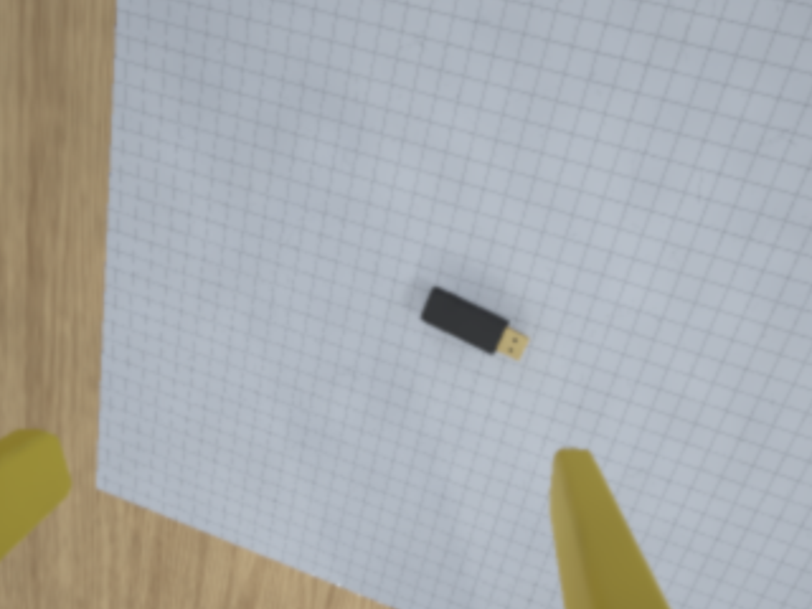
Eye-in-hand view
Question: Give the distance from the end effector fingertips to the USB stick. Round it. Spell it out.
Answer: Seventeen centimetres.

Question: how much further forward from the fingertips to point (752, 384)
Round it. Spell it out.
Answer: Fourteen centimetres.

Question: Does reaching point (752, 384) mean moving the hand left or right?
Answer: Right.

